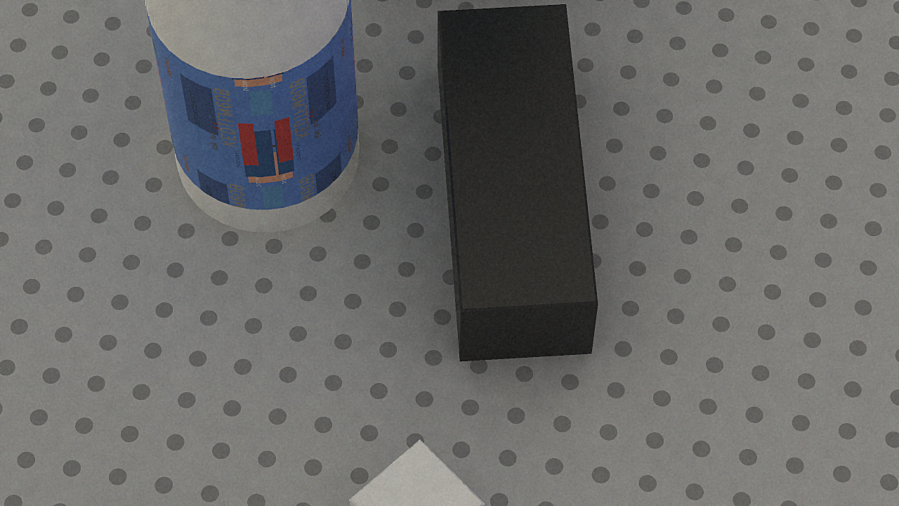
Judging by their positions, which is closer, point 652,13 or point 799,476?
point 799,476

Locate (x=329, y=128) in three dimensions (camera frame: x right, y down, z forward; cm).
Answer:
(-3.6, -3.7, 72.5)

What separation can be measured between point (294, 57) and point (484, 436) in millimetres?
134

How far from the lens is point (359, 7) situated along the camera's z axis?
2.630ft

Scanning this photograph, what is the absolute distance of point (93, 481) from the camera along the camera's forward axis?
722 millimetres

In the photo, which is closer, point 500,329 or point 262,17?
point 262,17

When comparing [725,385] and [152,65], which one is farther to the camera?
[152,65]

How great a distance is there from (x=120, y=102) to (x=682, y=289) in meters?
0.193

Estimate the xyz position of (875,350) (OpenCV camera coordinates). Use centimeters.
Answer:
(13.2, 3.0, 74.3)

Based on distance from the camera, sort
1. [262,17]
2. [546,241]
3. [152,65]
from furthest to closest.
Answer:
[152,65] → [546,241] → [262,17]

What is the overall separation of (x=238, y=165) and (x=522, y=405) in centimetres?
11.3

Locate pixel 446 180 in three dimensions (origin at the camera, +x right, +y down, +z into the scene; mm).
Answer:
(-1, -23, 768)

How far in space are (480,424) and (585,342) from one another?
0.133 ft

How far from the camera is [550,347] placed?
73.6cm

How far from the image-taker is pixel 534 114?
741 mm

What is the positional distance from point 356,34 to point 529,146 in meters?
0.091

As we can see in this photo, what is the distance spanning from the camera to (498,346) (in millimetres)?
732

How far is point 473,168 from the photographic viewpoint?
2.401ft

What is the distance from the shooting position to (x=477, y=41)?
2.471 feet

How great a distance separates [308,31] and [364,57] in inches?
4.79

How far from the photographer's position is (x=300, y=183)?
74.0 centimetres

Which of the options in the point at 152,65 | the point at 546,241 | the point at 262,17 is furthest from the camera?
the point at 152,65

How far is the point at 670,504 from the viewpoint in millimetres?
719
